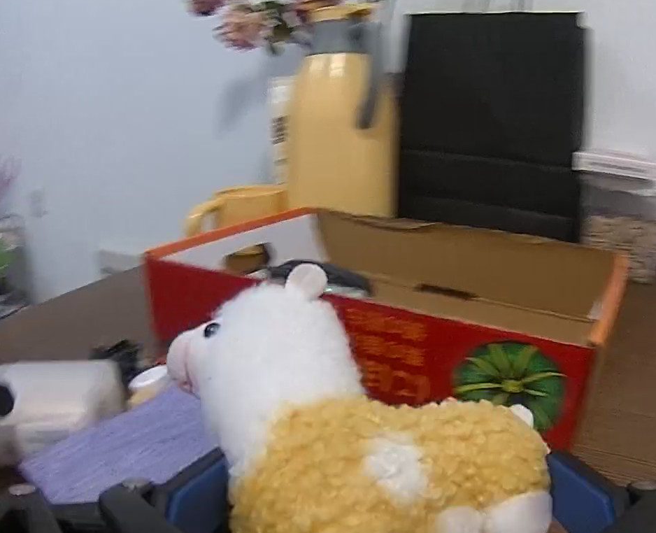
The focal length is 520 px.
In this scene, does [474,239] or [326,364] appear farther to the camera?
[474,239]

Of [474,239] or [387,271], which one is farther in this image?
[387,271]

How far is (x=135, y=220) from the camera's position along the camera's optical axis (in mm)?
1271

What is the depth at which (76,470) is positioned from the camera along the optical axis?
0.20m

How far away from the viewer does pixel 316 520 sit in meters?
0.09

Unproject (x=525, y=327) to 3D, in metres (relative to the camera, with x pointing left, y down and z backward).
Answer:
(-0.168, 0.050, -0.419)

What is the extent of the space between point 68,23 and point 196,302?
1.38 m

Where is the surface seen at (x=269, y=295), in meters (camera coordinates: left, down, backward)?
(0.018, 0.009, -0.157)

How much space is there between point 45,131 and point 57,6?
0.40m

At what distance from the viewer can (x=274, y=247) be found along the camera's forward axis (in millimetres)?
516

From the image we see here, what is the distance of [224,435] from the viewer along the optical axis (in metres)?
0.12

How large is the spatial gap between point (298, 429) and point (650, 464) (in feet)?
0.75

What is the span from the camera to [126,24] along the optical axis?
3.769 ft

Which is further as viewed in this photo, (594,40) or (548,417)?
(594,40)

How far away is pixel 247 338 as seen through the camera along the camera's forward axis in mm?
143

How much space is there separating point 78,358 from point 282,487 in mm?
343

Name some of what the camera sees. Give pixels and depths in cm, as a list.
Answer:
- plush alpaca (361, 443): 10.7 cm

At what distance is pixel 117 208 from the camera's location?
1.31 meters
